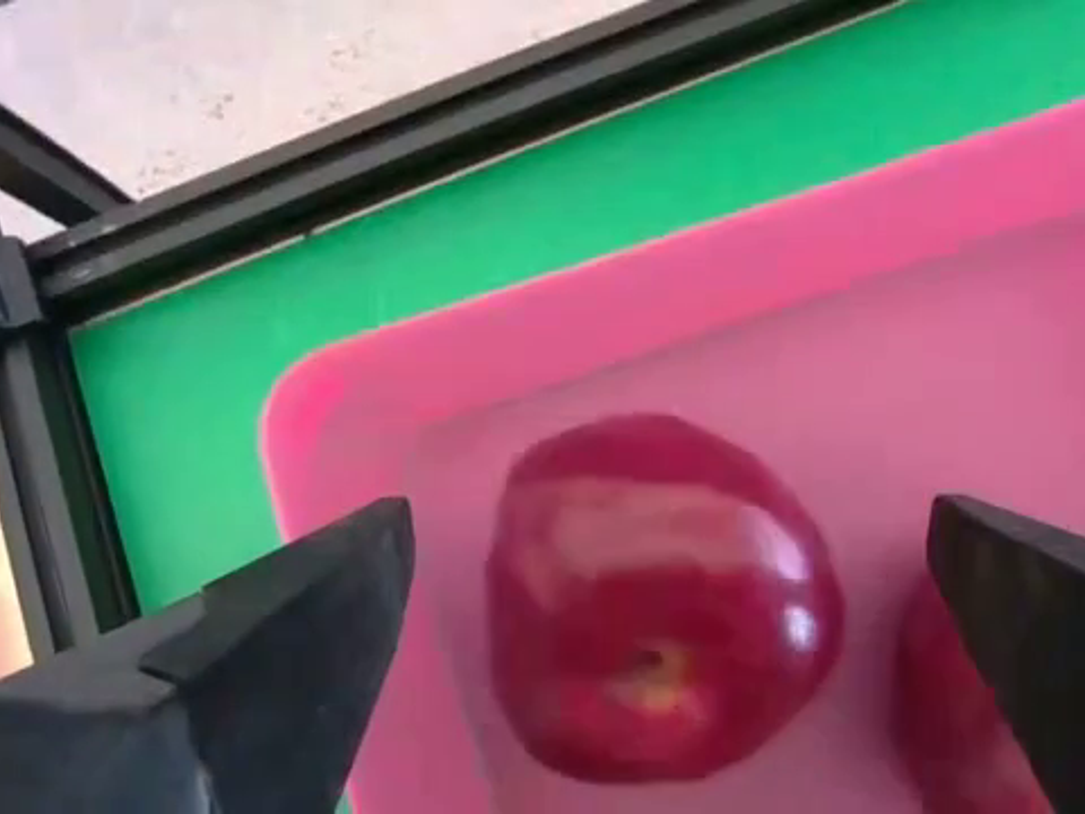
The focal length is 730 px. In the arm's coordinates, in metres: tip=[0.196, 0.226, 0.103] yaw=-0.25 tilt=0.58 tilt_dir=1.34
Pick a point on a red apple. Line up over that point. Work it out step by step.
Red apple: pixel (665, 598)
Where the gripper would land: (644, 563)
Gap right in the image ~ 0.002 m
Gap up in the image ~ -0.009 m
Image right, in the arm's axes = (cos(yaw), sin(yaw)) = (cos(-0.25), sin(-0.25)) = (0.969, -0.247)
Image up, in the arm's axes = (-sin(yaw), cos(yaw)) = (0.247, 0.969)
Move = gap right * image right + gap up * image up = 0.002 * (0.969, -0.247) + (-0.009) * (0.247, 0.969) = (0.000, -0.009) m
Target = tip + move = (0.196, 0.226) + (0.000, -0.009) = (0.196, 0.217) m
Length of the move = sqrt(0.000**2 + (-0.009)**2) = 0.009 m
Already lined up (within 0.02 m)? 0.009 < 0.02, so yes
